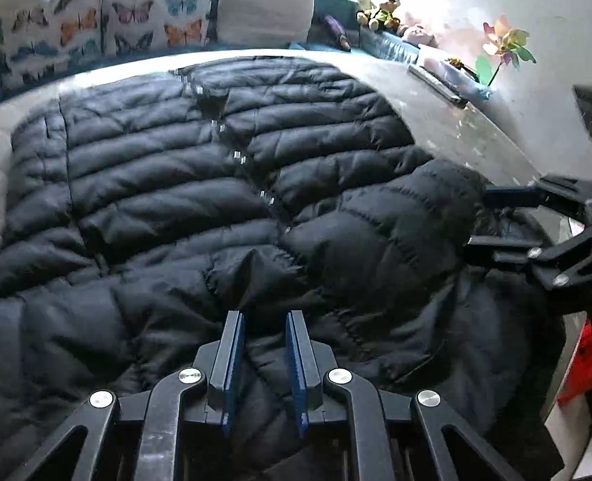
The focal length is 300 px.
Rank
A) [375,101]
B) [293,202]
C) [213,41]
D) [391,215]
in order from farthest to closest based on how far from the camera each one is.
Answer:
1. [213,41]
2. [375,101]
3. [293,202]
4. [391,215]

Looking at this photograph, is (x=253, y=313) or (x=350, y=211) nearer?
(x=253, y=313)

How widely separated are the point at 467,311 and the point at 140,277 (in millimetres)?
170

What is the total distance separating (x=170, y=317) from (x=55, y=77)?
1620 mm

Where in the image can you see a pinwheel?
(504, 49)

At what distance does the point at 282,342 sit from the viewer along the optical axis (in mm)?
120

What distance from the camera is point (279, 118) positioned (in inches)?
10.66

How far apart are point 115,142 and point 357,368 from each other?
9.50 inches

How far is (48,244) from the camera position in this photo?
132 mm

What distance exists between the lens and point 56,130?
0.638 ft

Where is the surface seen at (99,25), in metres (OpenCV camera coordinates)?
(-0.984, -1.150, 0.961)

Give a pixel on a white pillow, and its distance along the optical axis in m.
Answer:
(264,10), 1.331 m

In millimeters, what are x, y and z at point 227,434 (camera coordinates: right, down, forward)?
(-15, 47, 59)

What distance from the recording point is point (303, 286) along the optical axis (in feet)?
0.424

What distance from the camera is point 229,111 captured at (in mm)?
270

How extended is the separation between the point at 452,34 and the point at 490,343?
2.011 metres

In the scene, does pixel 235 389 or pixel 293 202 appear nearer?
pixel 235 389

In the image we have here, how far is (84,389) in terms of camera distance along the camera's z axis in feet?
0.285

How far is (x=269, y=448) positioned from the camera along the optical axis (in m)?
0.086
